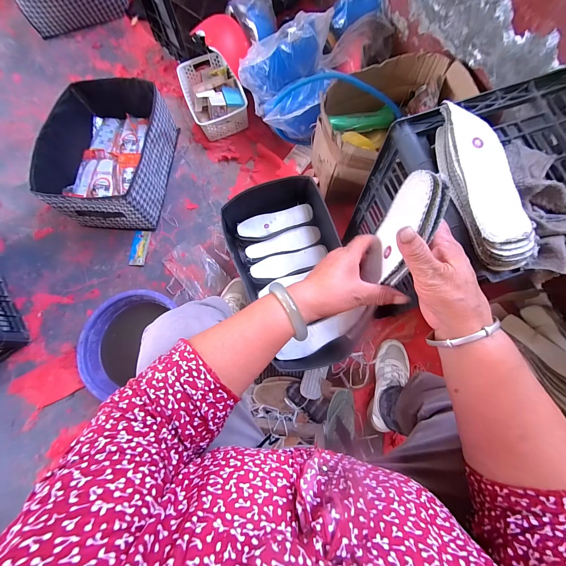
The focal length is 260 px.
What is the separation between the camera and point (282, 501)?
0.227m

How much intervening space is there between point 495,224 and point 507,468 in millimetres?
260

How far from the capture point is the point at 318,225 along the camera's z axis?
799mm

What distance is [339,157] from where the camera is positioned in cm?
68.1

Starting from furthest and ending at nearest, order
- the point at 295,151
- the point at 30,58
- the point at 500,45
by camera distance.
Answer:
the point at 30,58 > the point at 295,151 > the point at 500,45

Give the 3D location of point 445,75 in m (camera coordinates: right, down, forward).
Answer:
(0.439, -0.560, 0.709)

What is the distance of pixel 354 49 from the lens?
764 mm

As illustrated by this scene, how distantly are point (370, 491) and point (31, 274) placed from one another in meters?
1.141

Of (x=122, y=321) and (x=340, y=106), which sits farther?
(x=122, y=321)

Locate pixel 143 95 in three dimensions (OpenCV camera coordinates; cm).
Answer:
(-46.4, -62.3, 87.2)

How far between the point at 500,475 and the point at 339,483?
0.497 feet

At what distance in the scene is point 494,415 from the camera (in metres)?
0.244

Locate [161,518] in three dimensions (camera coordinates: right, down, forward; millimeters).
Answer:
(-90, 175, 195)

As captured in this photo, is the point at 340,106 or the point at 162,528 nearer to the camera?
the point at 162,528

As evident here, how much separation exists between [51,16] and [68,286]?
3.858 ft

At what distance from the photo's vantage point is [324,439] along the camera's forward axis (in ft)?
2.295

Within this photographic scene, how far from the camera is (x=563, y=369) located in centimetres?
65.0

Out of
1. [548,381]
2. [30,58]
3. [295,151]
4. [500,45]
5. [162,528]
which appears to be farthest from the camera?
[30,58]

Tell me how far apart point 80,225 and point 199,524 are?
1.043m

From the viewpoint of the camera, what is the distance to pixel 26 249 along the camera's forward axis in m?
0.892

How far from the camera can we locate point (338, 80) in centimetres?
67.1

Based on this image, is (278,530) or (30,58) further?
(30,58)

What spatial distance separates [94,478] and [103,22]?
179.4cm
